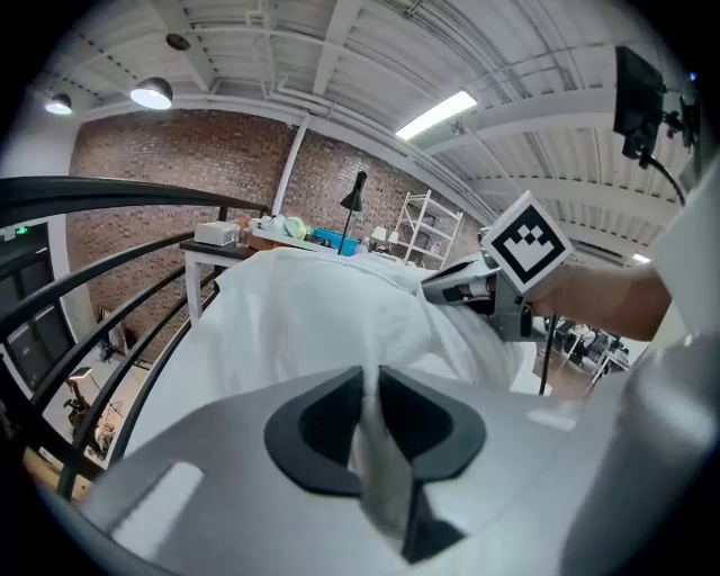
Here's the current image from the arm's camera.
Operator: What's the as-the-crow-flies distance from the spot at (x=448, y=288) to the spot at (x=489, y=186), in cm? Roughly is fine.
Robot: Estimated: 405 centimeters.
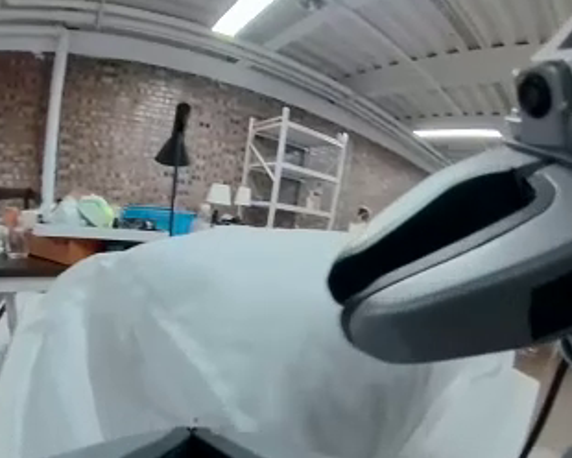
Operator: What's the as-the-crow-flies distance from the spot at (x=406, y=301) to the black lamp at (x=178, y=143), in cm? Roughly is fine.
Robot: Estimated: 93 centimeters.
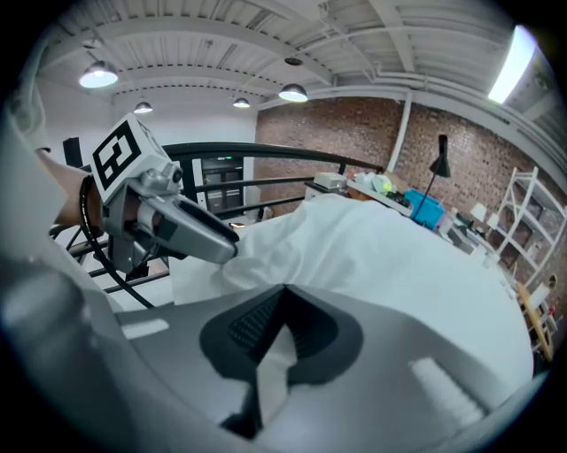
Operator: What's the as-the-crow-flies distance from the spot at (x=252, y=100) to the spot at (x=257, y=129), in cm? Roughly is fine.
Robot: Estimated: 132 centimeters.
